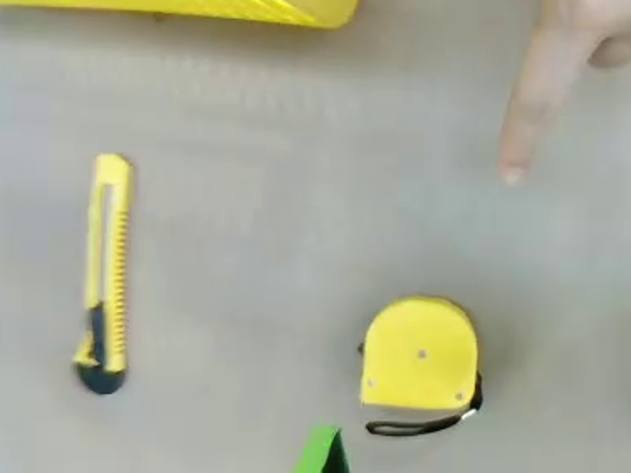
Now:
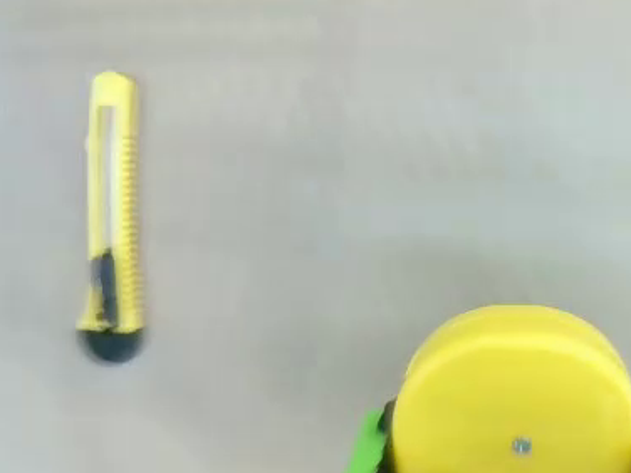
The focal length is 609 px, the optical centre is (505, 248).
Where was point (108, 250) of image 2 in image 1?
[100, 303]
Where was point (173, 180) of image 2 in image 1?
[159, 254]
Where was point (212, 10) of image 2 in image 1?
[199, 113]
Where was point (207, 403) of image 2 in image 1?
[173, 438]
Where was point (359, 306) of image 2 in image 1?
[302, 379]
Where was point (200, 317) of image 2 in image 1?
[173, 369]
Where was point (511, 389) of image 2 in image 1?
out of view
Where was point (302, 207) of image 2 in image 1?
[262, 292]
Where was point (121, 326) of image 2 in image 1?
[108, 365]
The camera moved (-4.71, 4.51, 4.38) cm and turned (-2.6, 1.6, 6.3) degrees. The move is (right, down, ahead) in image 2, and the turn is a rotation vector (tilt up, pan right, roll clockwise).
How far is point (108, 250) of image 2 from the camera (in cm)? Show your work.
In image 1: (100, 303)
Lens distortion: too large to triangulate
Estimated depth ~ 25.6 cm
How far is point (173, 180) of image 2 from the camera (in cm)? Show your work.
In image 1: (159, 254)
Lens distortion: too large to triangulate
Estimated depth ~ 26.6 cm
